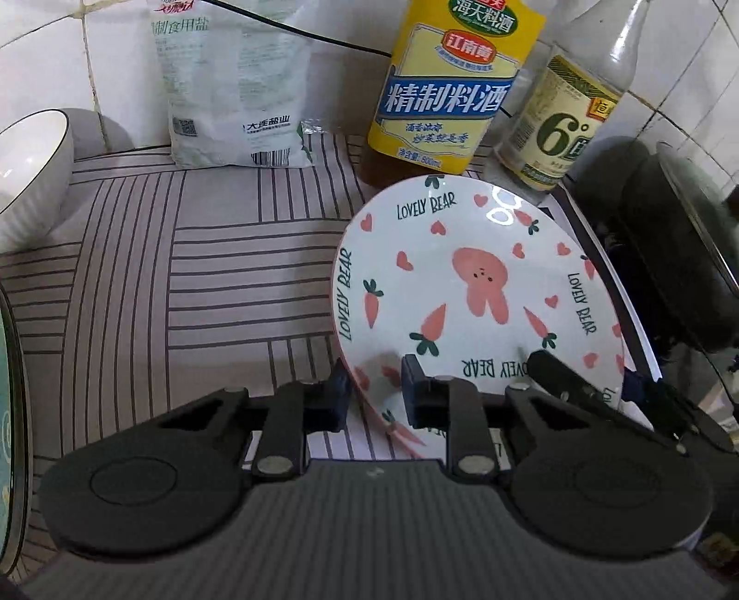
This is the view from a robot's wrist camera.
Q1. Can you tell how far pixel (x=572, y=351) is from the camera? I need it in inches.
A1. It's 7.4 inches away.

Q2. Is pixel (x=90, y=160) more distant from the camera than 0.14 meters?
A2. yes

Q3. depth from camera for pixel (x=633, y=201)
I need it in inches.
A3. I'd say 12.8 inches.

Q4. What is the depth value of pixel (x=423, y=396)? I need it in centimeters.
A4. The depth is 10.7 centimeters.

